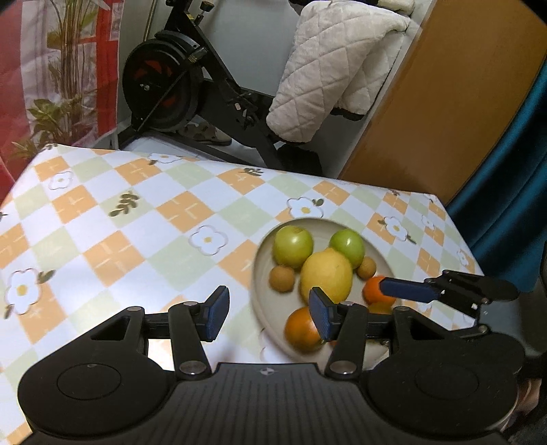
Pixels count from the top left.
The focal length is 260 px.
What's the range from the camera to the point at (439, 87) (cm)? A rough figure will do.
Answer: That's 42 centimeters.
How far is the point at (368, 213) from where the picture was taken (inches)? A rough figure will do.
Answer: The camera is 17 inches from the point at (368, 213).
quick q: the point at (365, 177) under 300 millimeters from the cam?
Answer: No
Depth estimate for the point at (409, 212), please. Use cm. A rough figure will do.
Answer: Somewhere near 48 centimeters.
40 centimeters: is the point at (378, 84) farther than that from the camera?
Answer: Yes
